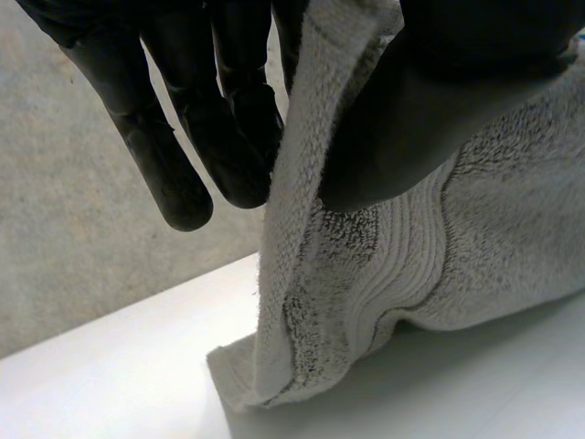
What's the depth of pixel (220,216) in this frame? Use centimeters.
around 69.2 cm

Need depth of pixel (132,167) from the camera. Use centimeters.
around 60.7 cm

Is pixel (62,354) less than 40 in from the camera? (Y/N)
Y

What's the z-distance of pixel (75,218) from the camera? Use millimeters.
around 572 mm

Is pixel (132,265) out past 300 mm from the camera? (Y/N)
Y

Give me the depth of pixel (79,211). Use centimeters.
around 57.3 cm

